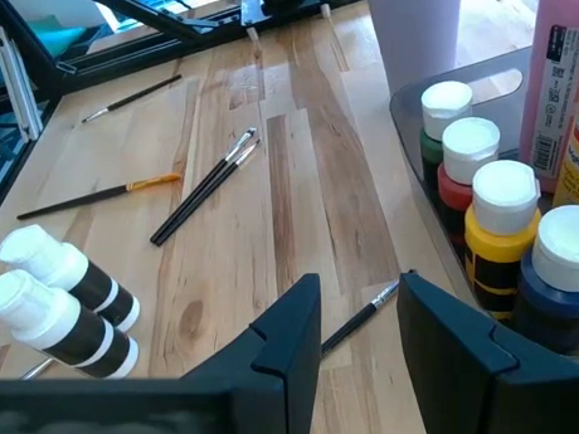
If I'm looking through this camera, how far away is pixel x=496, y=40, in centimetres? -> Estimated at 40.8 centimetres.
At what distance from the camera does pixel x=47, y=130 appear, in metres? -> Approximately 0.578 metres.
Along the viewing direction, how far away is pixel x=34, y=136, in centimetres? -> Looks like 56.9 centimetres.
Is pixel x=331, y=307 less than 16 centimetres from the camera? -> Nope.
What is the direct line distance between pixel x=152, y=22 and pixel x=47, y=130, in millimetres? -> My estimate is 204 millimetres.
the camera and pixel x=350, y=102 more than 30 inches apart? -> Nope.
